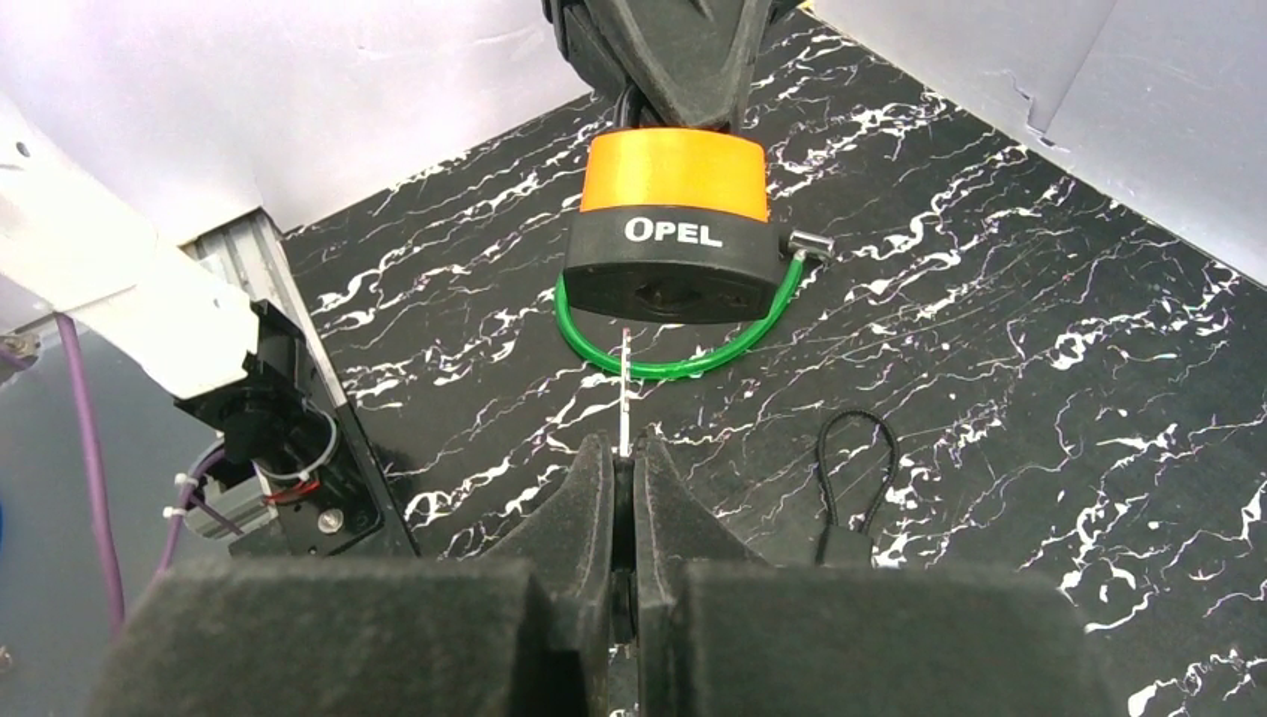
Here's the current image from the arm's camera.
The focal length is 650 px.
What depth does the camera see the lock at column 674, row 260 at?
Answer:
Roughly 13.1 cm from the viewpoint.
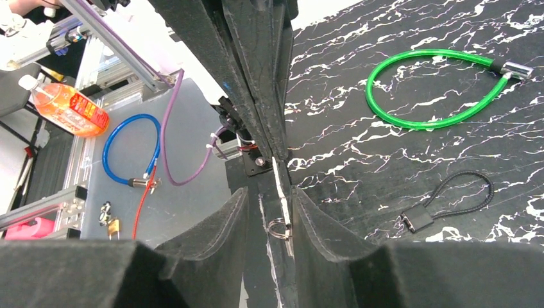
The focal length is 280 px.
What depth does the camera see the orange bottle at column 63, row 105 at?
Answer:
Roughly 66.6 cm from the viewpoint.
